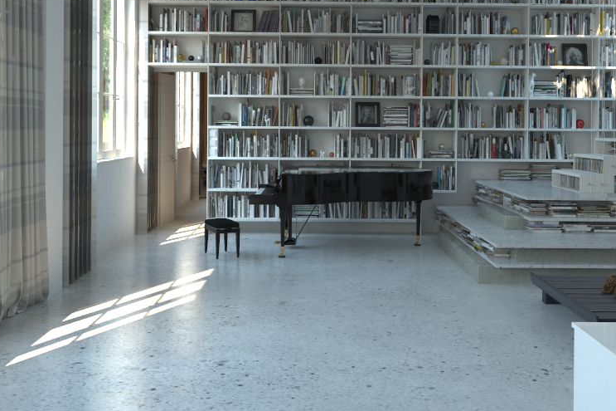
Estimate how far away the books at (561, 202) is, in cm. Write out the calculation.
Edge pixels: (547, 202), (576, 203)
True span ≈ 27.1 cm
Span in the image = √((576 − 547)² + (203 − 202)²) = 29 px
Focal length ≈ 740 px
Distance = focal length × true span ÷ span in the image = 740 × 27.1 ÷ 29 = 691.5 cm
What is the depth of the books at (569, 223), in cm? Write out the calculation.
Edge pixels: (560, 223), (587, 224)
True span ≈ 24.8 cm
Span in the image = √((587 − 560)² + (224 − 223)²) = 27 px
Distance = focal length × true span ÷ span in the image = 740 × 24.8 ÷ 27 = 679.7 cm
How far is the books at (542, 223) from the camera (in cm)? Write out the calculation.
Edge pixels: (526, 223), (558, 223)
True span ≈ 29.4 cm
Span in the image = 558 − 526 = 32 px
Distance = focal length × true span ÷ span in the image = 740 × 29.4 ÷ 32 = 679.9 cm
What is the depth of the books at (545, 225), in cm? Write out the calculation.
Edge pixels: (525, 226), (561, 226)
True span ≈ 32.7 cm
Span in the image = 561 − 525 = 36 px
Distance = focal length × true span ÷ span in the image = 740 × 32.7 ÷ 36 = 672.2 cm
